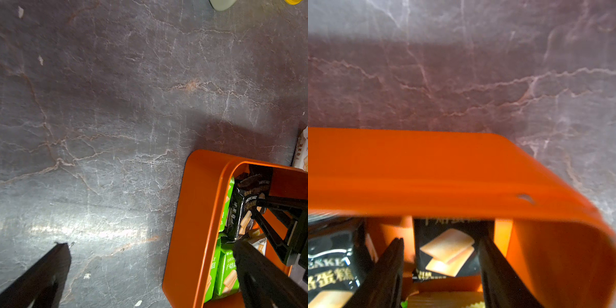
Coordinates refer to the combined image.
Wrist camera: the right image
1. What is the lateral distance, with direction, from the gripper tips to the black packet near (449,248)?
Right by 0.5 cm
2. depth from camera for the black packet near (449,248)
(A) 9.7 cm
(B) 4.7 cm
(A) 9.7 cm
